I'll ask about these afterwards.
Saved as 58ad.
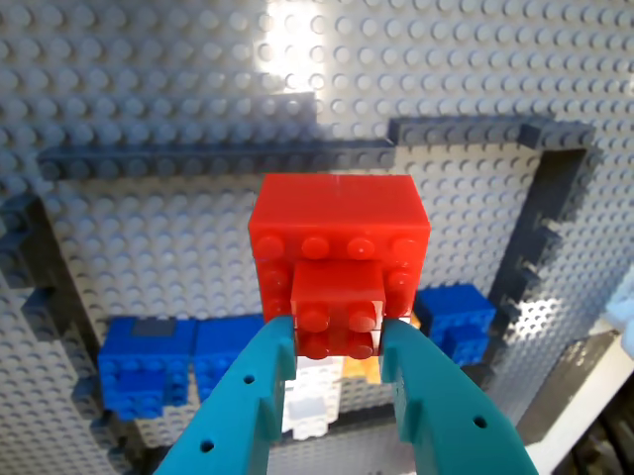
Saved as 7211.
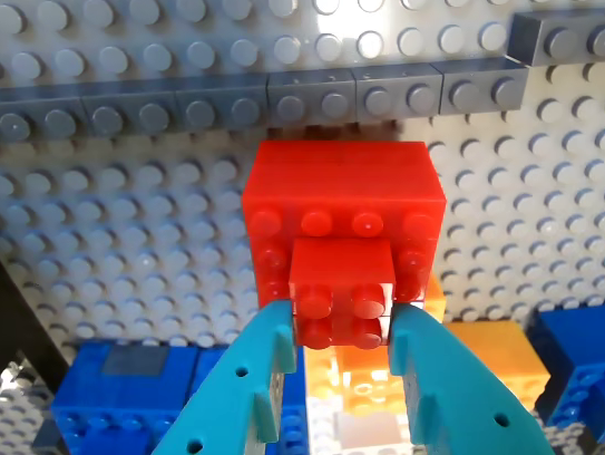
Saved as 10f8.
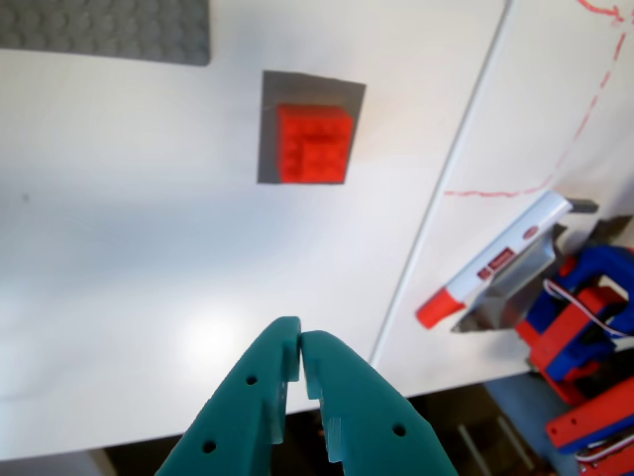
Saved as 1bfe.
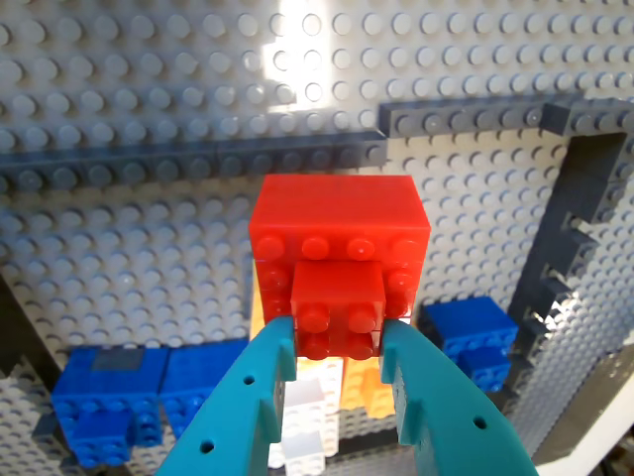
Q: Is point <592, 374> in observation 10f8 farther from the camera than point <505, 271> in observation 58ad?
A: yes
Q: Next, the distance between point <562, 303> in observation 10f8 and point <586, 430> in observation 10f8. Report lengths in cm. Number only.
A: 9.4
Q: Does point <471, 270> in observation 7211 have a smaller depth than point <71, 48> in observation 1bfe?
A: no
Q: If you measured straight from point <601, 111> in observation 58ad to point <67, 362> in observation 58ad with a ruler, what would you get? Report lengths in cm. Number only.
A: 23.2
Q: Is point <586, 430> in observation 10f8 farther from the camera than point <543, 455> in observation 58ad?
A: no
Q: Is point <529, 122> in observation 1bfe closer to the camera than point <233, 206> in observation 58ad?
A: yes
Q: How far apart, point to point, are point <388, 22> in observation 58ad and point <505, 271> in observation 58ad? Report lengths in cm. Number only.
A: 12.3
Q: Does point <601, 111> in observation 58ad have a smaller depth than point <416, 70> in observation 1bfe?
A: no
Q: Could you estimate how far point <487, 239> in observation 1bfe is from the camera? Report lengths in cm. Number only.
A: 13.0
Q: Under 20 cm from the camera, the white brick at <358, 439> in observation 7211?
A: yes
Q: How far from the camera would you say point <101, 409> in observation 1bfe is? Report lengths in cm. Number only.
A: 10.8
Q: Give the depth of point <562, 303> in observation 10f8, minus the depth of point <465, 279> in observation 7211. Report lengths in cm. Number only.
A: 18.3
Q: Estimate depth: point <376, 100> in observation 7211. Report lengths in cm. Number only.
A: 6.4
